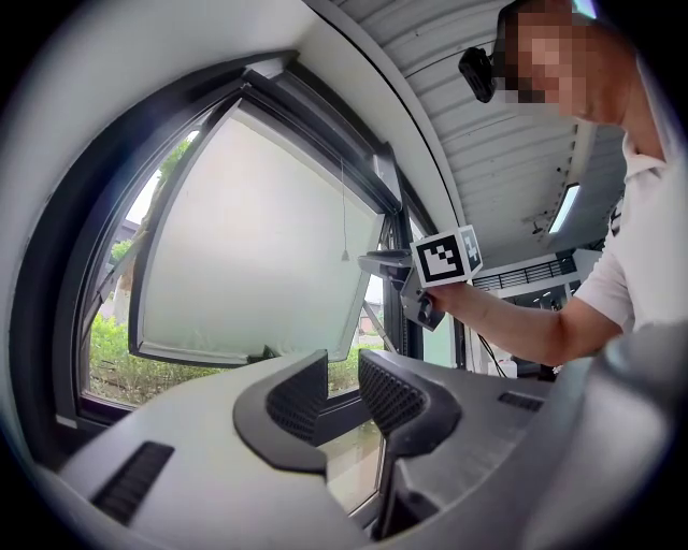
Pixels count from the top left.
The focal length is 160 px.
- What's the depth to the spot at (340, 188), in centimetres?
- The camera is 65.1 cm from the spot at (340, 188).
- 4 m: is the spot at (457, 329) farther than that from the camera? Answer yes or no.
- no
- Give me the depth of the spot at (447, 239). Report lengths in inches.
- Close to 6.8 in.
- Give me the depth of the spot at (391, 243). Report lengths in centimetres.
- Depth: 76.3 cm.
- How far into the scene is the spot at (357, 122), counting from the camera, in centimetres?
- It's 91.2 cm away.
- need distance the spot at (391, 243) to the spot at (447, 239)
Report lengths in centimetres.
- 60.9 cm
